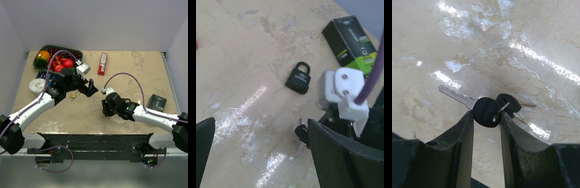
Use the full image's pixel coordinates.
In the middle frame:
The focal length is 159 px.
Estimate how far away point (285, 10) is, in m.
0.494
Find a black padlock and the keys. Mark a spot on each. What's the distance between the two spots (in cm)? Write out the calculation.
Black padlock: pixel (299, 77), depth ≈ 39.3 cm
Keys: pixel (300, 133), depth ≈ 31.4 cm
Gap in the image plane ≈ 12.0 cm
Depth gap = 39.3 − 31.4 = 7.9 cm
Total distance = √(gap in the image plane² + depth gap²) = √(12.0² + 7.9²) = 14.4 cm
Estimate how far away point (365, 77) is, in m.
0.444
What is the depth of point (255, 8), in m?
0.465
